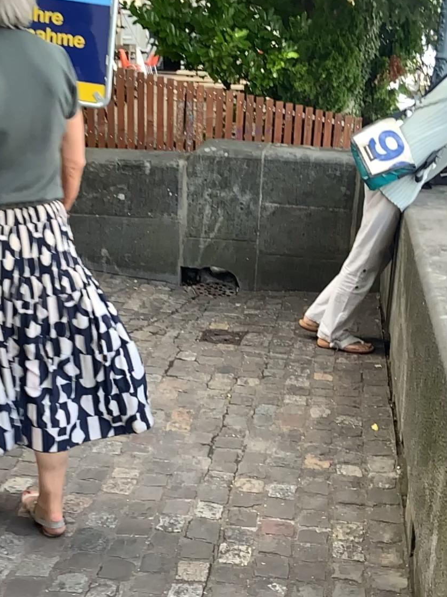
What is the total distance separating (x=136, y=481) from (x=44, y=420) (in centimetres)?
52

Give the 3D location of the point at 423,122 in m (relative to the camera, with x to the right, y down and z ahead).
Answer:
(0.86, -0.75, 3.68)

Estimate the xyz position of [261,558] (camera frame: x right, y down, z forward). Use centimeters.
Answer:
(11, 74, 245)

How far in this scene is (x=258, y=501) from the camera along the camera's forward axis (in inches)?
108

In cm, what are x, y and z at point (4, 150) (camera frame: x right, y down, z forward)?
(-55, -37, 213)

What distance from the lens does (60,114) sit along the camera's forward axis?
221 cm

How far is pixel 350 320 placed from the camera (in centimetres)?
410

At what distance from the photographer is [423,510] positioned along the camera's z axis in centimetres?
233

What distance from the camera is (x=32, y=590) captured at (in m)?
2.25

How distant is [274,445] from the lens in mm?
3139

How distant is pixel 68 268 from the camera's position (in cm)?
235

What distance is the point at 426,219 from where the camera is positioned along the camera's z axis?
345 centimetres

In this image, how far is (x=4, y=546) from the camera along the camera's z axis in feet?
7.99
